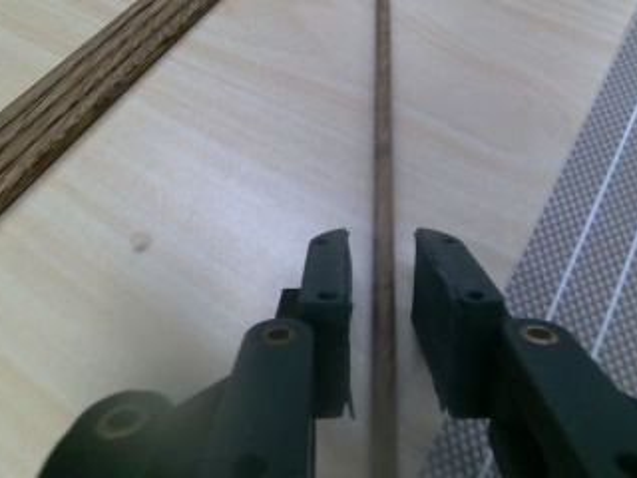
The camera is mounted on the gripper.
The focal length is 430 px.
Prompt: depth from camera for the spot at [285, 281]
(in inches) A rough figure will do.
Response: Depth: 5 inches.

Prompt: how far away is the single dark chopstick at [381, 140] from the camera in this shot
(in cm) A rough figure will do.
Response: Around 13 centimeters.

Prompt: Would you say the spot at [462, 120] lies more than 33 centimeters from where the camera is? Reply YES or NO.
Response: NO.

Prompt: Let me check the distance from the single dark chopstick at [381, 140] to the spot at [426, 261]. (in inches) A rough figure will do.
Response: Estimated: 2 inches.

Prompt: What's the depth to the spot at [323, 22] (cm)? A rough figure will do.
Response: Its depth is about 16 centimeters.

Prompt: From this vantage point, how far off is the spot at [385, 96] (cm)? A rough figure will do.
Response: Depth: 14 centimeters.

